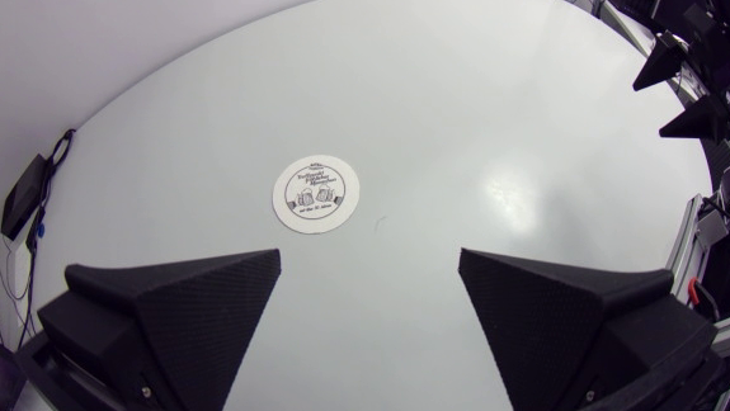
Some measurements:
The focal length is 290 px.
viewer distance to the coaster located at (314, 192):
32.6 centimetres
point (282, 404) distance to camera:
22.7 centimetres
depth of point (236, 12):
50.1 centimetres
